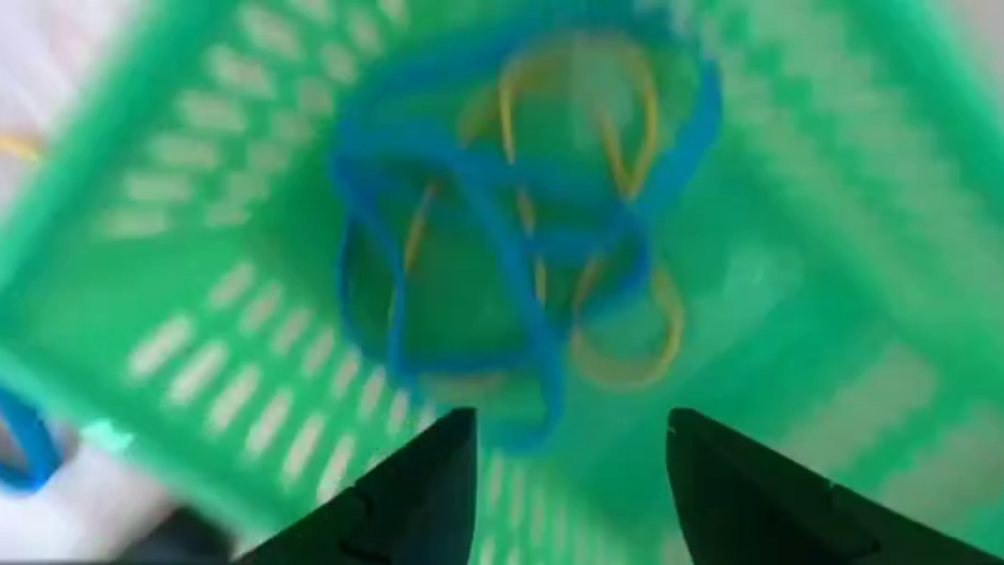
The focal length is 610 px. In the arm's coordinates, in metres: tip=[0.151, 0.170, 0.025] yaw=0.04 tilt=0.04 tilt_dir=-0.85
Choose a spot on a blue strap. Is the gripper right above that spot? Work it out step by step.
Blue strap: pixel (27, 478)
Going straight down, the gripper lands at: (564, 361)
Gap right in the image ≈ -0.128 m
Gap up in the image ≈ -0.028 m
Image right, in the arm's axes = (cos(yaw), sin(yaw)) = (cos(0.04), sin(0.04)) = (0.999, 0.040)
Image up, in the arm's axes = (-sin(yaw), cos(yaw)) = (-0.040, 0.999)
Move = gap right × image right + gap up × image up = -0.128 × (0.999, 0.040) + (-0.028) × (-0.040, 0.999) = (-0.127, -0.033) m
New position = tip + move = (0.151, 0.170) + (-0.127, -0.033) = (0.024, 0.137) m
Length of the move = √((-0.127)² + (-0.033)²) = 0.131 m
Lined up (within 0.02 m)? 0.131 ≥ 0.02, so no
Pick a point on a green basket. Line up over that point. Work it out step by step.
Green basket: pixel (904, 332)
Going straight down, the gripper lands at: (564, 361)
Gap right in the image ≈ 0.077 m
Gap up in the image ≈ 0.008 m
Image right, in the arm's axes = (cos(yaw), sin(yaw)) = (cos(0.04), sin(0.04)) = (0.999, 0.040)
Image up, in the arm's axes = (-sin(yaw), cos(yaw)) = (-0.040, 0.999)
Move = gap right × image right + gap up × image up = 0.077 × (0.999, 0.040) + 0.008 × (-0.040, 0.999) = (0.077, 0.011) m
New position = tip + move = (0.151, 0.170) + (0.077, 0.011) = (0.228, 0.181) m
Length of the move = √(0.077² + 0.011²) = 0.078 m
Lined up before the move (within 0.02 m)? 0.078 ≥ 0.02, so no
